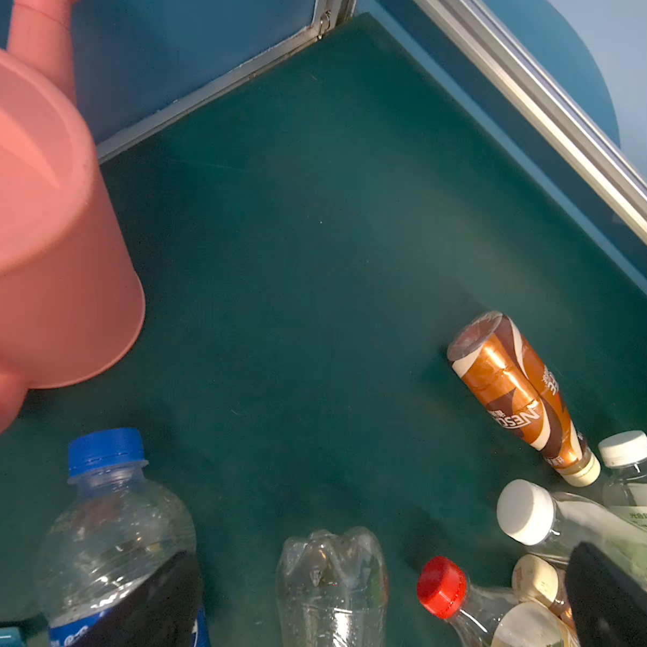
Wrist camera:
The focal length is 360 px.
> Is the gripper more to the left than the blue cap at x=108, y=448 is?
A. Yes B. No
B. No
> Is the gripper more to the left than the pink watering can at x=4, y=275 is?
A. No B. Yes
A. No
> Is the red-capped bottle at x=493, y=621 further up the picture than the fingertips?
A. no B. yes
A. no
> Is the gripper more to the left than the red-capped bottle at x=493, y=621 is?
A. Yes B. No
A. Yes
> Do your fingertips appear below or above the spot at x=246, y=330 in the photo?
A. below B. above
A. below
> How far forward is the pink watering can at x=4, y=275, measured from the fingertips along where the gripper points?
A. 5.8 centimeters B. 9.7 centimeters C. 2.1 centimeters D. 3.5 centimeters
A. 5.8 centimeters
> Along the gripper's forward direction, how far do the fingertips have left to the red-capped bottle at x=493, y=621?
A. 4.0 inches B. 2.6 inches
B. 2.6 inches
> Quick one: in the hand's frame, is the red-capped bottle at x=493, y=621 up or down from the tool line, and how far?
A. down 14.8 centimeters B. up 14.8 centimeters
A. down 14.8 centimeters
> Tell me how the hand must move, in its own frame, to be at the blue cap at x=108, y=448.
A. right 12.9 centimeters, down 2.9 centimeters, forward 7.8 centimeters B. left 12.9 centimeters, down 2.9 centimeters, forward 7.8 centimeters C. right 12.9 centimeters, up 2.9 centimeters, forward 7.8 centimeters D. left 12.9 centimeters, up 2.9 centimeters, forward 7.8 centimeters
B. left 12.9 centimeters, down 2.9 centimeters, forward 7.8 centimeters
